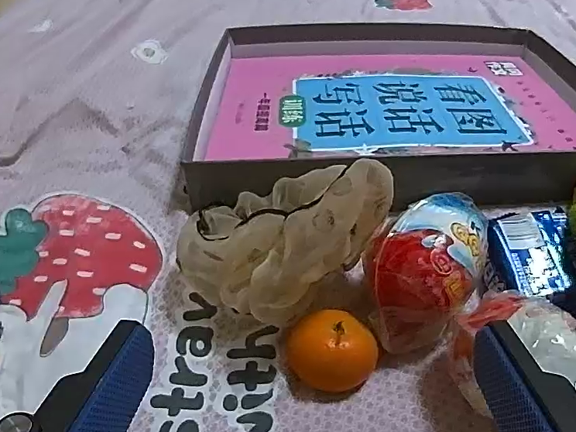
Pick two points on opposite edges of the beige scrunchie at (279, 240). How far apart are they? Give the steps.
True size ≈ 9.4 cm
Edges: (191, 290), (391, 204)
Size in the image = √((391 - 191)² + (290 - 204)²) = 218 px
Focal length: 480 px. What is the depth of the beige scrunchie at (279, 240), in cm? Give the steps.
Distance from the camera = focal length · true size / size in the image = 480 · 9.4 / 218 = 20.7 cm
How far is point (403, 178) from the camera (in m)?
0.260
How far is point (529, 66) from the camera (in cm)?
42.2
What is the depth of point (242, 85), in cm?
38.8
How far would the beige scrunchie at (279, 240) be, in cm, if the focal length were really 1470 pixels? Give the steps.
Distance from the camera = focal length · true size / size in the image = 1470 · 9.4 / 218 = 63.4 cm
